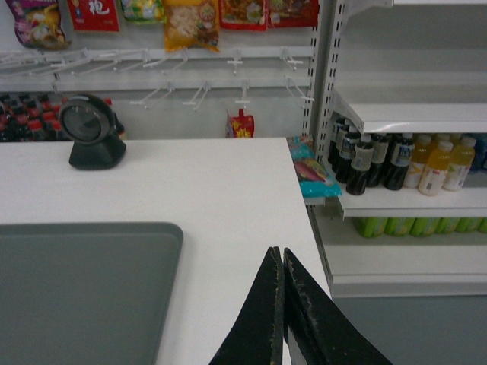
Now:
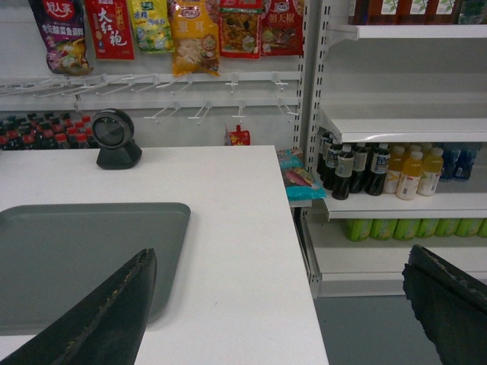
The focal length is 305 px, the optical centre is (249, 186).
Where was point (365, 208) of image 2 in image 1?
[384, 206]
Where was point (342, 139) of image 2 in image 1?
[364, 129]
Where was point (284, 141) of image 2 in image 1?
[292, 126]
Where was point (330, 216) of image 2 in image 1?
[345, 214]
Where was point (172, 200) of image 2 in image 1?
[161, 215]
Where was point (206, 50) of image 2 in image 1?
[204, 20]
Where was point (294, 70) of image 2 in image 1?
[306, 45]
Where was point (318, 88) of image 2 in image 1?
[333, 66]
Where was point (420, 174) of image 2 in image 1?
[448, 167]
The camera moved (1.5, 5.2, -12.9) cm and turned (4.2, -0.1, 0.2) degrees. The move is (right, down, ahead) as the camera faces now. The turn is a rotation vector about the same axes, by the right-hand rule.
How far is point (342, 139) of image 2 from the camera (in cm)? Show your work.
Match in image 1: (364, 129)
Lens distortion: small
Without the rotation = (364, 129) rotated by (-4.2, 0.1, -0.2) degrees = (363, 151)
Disparity in x = 363 - 342 = 21 px
Pixels from centre = 363 - 249 = 114 px
Depth = (focal length * move right - pixels from centre * move ahead) / disparity = (305 * 1.5 - 114 * (-12.9)) / 21 = (457.5 - (-1470.6)) / 21 = 1928.1 / 21 = 91.8 cm
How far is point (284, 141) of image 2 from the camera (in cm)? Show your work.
Match in image 1: (292, 126)
Lens distortion: small
Without the rotation = (292, 126) rotated by (-4.2, 0.1, -0.2) degrees = (292, 149)
Disparity in x = 292 - 284 = 8 px, too small to triangulate
Estimated depth: about 128.9 cm
